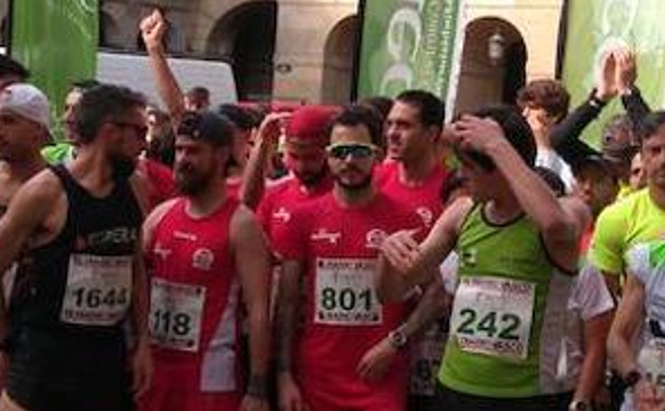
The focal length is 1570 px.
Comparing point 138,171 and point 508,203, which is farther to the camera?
point 138,171

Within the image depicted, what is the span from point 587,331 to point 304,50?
3815 centimetres

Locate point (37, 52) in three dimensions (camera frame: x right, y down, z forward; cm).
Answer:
(-142, -74, 750)

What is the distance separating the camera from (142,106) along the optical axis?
5.47 meters

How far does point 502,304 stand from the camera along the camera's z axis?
4.82 m

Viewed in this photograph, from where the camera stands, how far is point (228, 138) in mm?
5629

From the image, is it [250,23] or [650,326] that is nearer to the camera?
[650,326]

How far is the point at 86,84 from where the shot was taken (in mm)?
6646

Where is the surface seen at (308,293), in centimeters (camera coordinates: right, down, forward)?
(-9, 33, 583)

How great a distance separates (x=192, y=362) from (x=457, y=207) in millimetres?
1207

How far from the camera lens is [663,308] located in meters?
5.07

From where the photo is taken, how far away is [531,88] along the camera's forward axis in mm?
7899

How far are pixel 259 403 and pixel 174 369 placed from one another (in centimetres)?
34

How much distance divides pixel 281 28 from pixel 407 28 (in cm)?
3579

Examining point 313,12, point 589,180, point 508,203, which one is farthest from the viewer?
point 313,12

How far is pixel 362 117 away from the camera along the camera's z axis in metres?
5.69

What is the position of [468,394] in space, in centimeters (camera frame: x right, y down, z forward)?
(41, 58, 481)

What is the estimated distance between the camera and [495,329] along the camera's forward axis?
15.8ft

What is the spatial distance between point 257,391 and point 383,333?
508 mm

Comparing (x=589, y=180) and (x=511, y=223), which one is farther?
(x=589, y=180)

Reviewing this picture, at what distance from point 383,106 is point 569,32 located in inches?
78.3

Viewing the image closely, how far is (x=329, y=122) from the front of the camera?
240 inches

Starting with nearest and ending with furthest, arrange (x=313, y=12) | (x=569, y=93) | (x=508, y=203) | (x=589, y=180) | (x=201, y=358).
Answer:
(x=508, y=203) < (x=201, y=358) < (x=589, y=180) < (x=569, y=93) < (x=313, y=12)
